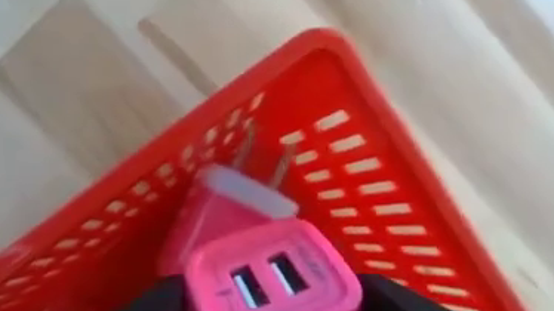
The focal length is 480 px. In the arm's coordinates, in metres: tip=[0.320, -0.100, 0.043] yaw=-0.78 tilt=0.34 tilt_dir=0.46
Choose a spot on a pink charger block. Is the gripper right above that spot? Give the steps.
Pink charger block: pixel (273, 282)
Going straight down, the gripper lands at: (283, 290)
Gap right in the picture ≈ -0.004 m
Gap up in the picture ≈ 0.004 m
Picture right, in the arm's axes = (cos(yaw), sin(yaw)) = (cos(-0.78), sin(-0.78)) = (0.711, -0.703)
Picture up, in the arm's axes = (-sin(yaw), cos(yaw)) = (0.703, 0.711)
Move = gap right · picture right + gap up · picture up = -0.004 · (0.711, -0.703) + 0.004 · (0.703, 0.711) = (0.000, 0.006) m
Goal = tip + move = (0.320, -0.100) + (0.000, 0.006) = (0.320, -0.094) m
Length of the move = √(0.000² + 0.006²) = 0.006 m
Lined up (within 0.02 m)? 0.006 < 0.02, so yes
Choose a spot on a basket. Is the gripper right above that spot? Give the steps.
Basket: pixel (71, 273)
Going straight down, the gripper lands at: (283, 290)
Gap right in the picture ≈ -0.057 m
Gap up in the picture ≈ -0.003 m
Picture right, in the arm's axes = (cos(yaw), sin(yaw)) = (cos(-0.78), sin(-0.78)) = (0.711, -0.703)
Picture up, in the arm's axes = (-sin(yaw), cos(yaw)) = (0.703, 0.711)
Move = gap right · picture right + gap up · picture up = -0.057 · (0.711, -0.703) + (-0.003) · (0.703, 0.711) = (-0.043, 0.038) m
Goal = tip + move = (0.320, -0.100) + (-0.043, 0.038) = (0.277, -0.062) m
Length of the move = √((-0.043)² + 0.038²) = 0.057 m
Lined up (within 0.02 m)? 0.057 ≥ 0.02, so no
